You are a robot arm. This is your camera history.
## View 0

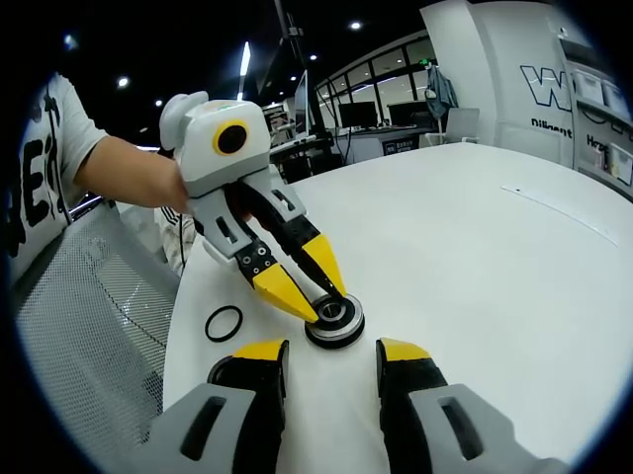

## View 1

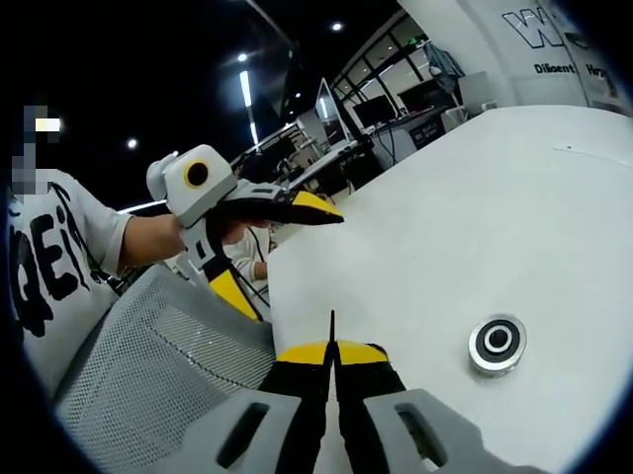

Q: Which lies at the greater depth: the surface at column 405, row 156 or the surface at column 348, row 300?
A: The surface at column 405, row 156.
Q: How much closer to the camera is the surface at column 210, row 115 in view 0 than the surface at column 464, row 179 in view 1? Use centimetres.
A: 19.3 centimetres.
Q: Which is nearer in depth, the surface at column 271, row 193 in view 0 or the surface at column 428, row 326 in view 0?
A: The surface at column 428, row 326 in view 0.
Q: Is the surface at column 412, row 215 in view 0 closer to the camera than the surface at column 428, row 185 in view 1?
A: Yes.
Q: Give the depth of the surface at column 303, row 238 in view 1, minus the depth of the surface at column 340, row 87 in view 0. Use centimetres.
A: -364.2 centimetres.
